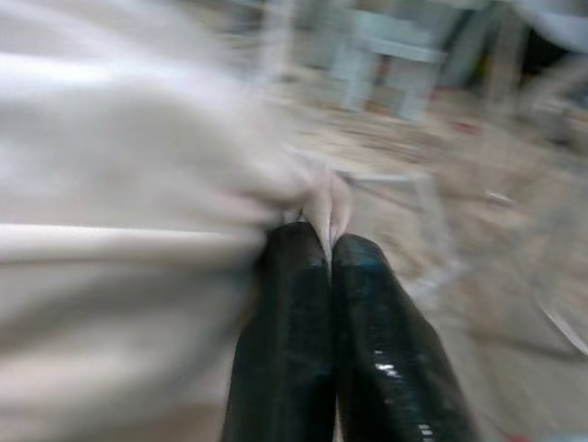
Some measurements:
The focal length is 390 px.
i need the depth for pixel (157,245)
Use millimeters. 72 mm
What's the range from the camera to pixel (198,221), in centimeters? 8 cm
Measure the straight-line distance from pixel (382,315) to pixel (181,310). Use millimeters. 38 mm
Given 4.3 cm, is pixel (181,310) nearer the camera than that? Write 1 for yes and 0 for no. 0
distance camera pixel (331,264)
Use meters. 0.08 m
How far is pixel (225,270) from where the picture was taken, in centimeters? 8 cm
